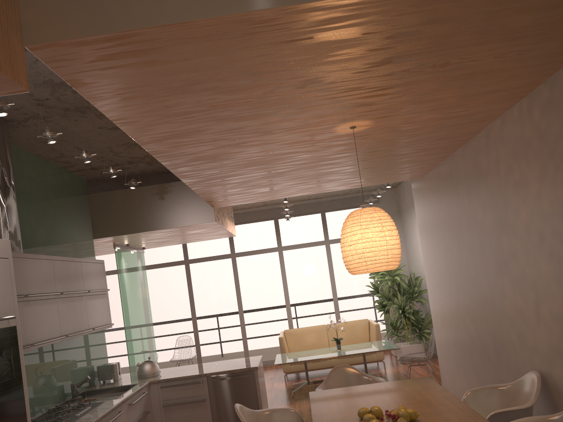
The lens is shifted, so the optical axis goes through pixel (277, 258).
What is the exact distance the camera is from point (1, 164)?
3.80 metres

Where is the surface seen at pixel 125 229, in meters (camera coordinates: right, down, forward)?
(-1.92, -0.35, 6.09)

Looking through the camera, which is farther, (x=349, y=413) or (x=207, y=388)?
(x=207, y=388)

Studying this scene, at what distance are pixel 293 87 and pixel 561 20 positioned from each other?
4.16 ft

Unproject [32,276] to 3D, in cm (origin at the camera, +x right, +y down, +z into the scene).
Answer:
(-195, 15, 384)

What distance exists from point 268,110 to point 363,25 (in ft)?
3.08

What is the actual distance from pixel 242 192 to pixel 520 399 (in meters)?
3.27

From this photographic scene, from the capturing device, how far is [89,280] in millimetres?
4900

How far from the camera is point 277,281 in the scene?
10.4 m

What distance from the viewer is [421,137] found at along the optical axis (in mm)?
3966

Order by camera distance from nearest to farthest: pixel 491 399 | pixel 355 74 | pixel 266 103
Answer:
1. pixel 355 74
2. pixel 266 103
3. pixel 491 399

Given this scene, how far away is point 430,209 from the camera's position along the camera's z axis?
5.77m

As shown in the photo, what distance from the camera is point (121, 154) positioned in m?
5.32

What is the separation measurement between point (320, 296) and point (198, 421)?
18.0 ft

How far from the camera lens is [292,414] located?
412 centimetres

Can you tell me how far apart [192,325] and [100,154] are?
5.81 metres

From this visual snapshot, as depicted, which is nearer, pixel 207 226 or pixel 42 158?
pixel 42 158

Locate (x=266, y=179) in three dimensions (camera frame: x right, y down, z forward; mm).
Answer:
(-114, -773, 4800)

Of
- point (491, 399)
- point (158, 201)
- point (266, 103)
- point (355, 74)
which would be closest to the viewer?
point (355, 74)

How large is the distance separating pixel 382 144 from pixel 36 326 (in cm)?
314

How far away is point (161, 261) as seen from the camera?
1051 centimetres

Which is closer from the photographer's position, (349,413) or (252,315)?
(349,413)

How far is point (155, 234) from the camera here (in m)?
6.51
